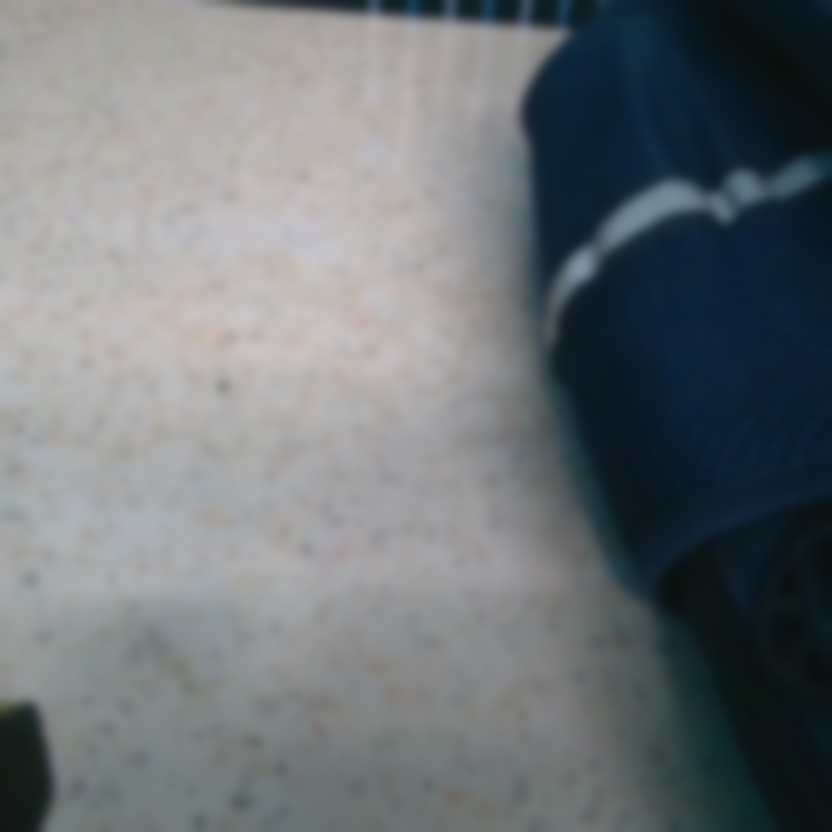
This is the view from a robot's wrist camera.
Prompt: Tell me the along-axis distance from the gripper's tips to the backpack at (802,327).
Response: Around 9.0 cm forward.

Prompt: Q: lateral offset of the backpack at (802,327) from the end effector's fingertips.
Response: Probably 6.5 cm right.

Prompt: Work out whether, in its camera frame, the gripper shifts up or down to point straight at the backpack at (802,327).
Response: Should be up.

